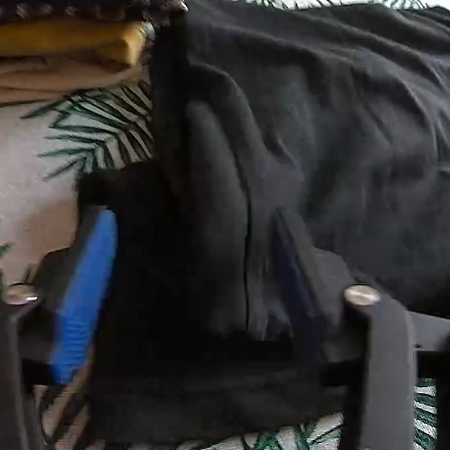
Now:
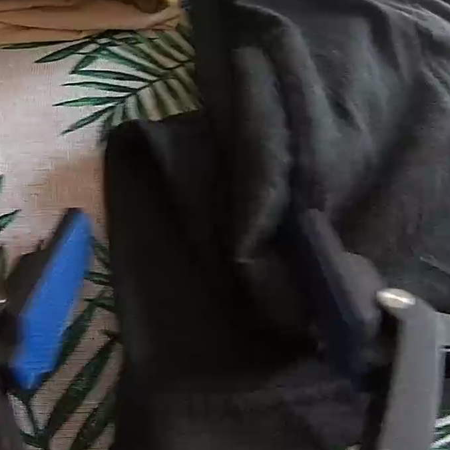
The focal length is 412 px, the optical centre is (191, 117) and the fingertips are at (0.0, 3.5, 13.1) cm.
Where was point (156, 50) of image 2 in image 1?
[121, 105]
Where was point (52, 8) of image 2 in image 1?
[33, 72]
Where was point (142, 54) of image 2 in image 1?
[109, 109]
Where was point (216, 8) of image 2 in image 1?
[169, 68]
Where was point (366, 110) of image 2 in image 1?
[299, 149]
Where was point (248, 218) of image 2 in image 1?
[202, 243]
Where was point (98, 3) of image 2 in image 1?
[71, 66]
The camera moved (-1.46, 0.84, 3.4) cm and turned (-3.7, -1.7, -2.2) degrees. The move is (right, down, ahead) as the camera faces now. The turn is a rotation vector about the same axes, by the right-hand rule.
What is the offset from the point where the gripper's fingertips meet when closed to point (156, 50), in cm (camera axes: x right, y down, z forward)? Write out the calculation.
Match in image 1: (121, 105)
Lens distortion: small
With the camera's turn undone = (121, 105) rotated by (3.7, 1.7, 2.2) degrees = (134, 76)
Shift in y = 76 - 50 = 26 px
Pixels from centre = 76 - 117 = -41 px
Depth = (focal length * move down - pixels from centre * move ahead) / shift = (412 * 0.84 - (-41) * 3.4) / 26 = (346.08 - (-139.4)) / 26 = 485.48 / 26 = 18.7 cm
Right of the camera = (x - centre x) * depth / focal length = (156 - 191) * 18.7 / 412 = -1.6 cm
Down from the camera = (y - centre y) * depth / focal length = (50 - 117) * 18.7 / 412 = -3.0 cm
From the fingertips = (right, down, depth) - fingertips = (-1.6, -3.0, 18.7) - (0.0, 3.5, 13.1) = (-1.6, -6.5, 5.6) cm
Between the fingers? no
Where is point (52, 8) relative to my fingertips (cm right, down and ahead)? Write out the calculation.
Match in image 1: (33, 72)
Lens distortion: too large to triangulate
Depth by eye ~ 17.3 cm
Right of the camera ~ -6.2 cm
Down from the camera ~ -4.9 cm
From the fingertips = (right, down, depth) - fingertips = (-6.2, -4.9, 17.3) - (0.0, 3.5, 13.1) = (-6.2, -8.4, 4.2) cm
Between the fingers? no
